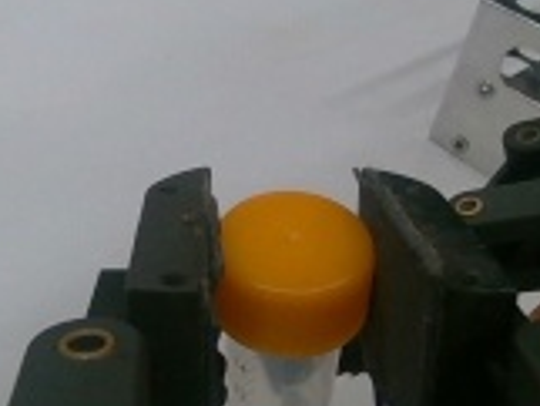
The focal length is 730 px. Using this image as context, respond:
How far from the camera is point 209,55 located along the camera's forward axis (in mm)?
382

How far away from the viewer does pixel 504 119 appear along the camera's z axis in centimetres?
32.3

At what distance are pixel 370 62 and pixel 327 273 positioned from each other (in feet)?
1.04

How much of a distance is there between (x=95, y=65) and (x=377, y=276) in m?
0.29

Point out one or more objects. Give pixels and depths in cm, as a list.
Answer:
- orange cap (296, 273): 9.7 cm

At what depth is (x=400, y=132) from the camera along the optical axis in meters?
0.36

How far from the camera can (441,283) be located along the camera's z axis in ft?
0.26

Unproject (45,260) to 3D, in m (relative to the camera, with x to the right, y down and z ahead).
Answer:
(-0.083, 0.021, 0.262)

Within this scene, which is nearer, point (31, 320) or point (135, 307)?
point (135, 307)

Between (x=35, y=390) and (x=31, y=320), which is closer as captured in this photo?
(x=35, y=390)

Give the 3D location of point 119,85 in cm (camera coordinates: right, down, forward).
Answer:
(-7.4, -5.7, 34.9)

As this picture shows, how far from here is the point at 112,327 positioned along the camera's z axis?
7.4cm

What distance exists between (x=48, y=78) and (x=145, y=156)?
0.238 ft

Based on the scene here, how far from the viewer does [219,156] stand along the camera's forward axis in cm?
32.1

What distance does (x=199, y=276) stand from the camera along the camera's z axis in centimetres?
8.0

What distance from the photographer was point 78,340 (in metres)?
0.07

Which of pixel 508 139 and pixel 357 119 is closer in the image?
pixel 508 139
